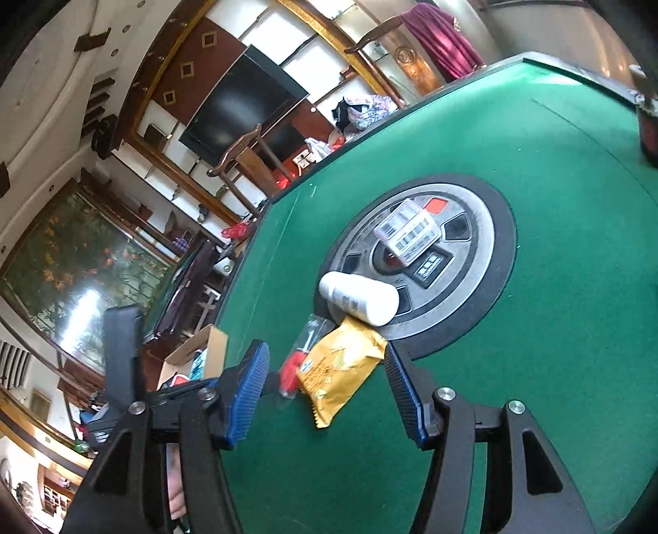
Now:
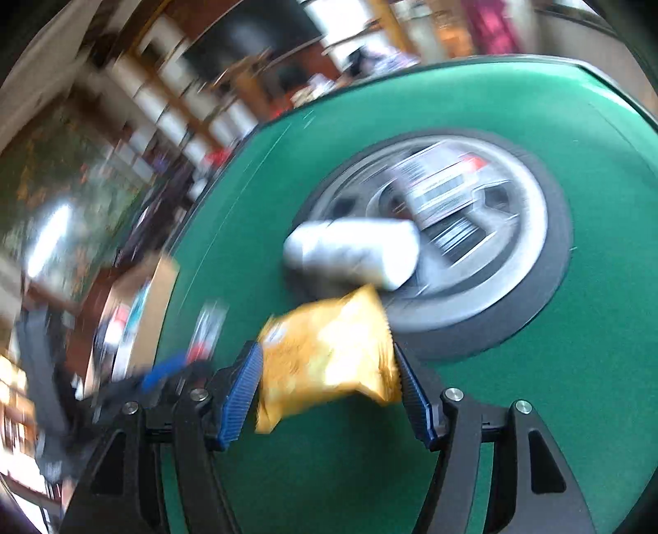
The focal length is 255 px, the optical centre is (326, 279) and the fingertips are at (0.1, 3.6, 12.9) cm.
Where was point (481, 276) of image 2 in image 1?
[449, 289]
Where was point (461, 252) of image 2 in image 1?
[434, 277]
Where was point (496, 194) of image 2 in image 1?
[455, 226]
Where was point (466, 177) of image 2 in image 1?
[429, 220]
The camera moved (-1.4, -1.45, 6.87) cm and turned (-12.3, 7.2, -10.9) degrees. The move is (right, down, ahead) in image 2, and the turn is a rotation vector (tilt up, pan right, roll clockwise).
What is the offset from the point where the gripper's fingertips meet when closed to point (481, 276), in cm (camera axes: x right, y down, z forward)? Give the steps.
Match in image 1: (449, 289)
Lens distortion: too large to triangulate
Depth ≈ 12.4 cm
Right of the camera ≈ 8.7 cm
Down from the camera ≈ -0.2 cm
Offset = (right, down, depth) - fingertips = (8.7, -0.2, 12.4) - (0.1, 3.6, 12.9) = (8.6, -3.8, -0.5) cm
Between the fingers? no
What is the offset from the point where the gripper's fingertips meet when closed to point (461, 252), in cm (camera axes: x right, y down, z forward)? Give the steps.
Match in image 1: (434, 277)
Lens distortion: too large to triangulate
Depth ≈ 13.7 cm
Right of the camera ≈ 8.1 cm
Down from the camera ≈ -1.6 cm
Offset = (right, down, depth) - fingertips = (8.1, -1.6, 13.7) - (0.1, 3.6, 12.9) = (8.0, -5.2, 0.8) cm
Between the fingers? no
